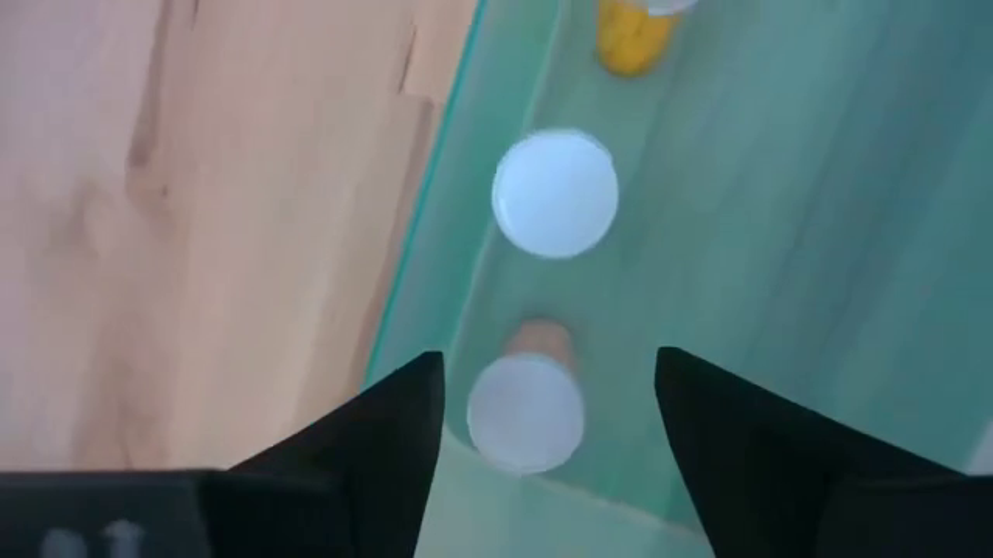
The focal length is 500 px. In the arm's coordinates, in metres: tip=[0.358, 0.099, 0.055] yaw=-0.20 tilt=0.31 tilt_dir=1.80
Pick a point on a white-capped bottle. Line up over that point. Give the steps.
White-capped bottle: pixel (528, 411)
Going straight down, the gripper lands at: (547, 371)
Gap right in the image ≈ -0.004 m
Gap up in the image ≈ -0.009 m
Image right, in the arm's axes = (cos(yaw), sin(yaw)) = (cos(-0.20), sin(-0.20)) = (0.980, -0.199)
Image up, in the arm's axes = (-sin(yaw), cos(yaw)) = (0.199, 0.980)
Move = gap right × image right + gap up × image up = -0.004 × (0.980, -0.199) + (-0.009) × (0.199, 0.980) = (-0.006, -0.008) m
Goal = tip + move = (0.358, 0.099) + (-0.006, -0.008) = (0.352, 0.091) m
Length of the move = √((-0.006)² + (-0.008)²) = 0.010 m
Lined up to begin with (within 0.02 m)? 0.010 < 0.02, so yes
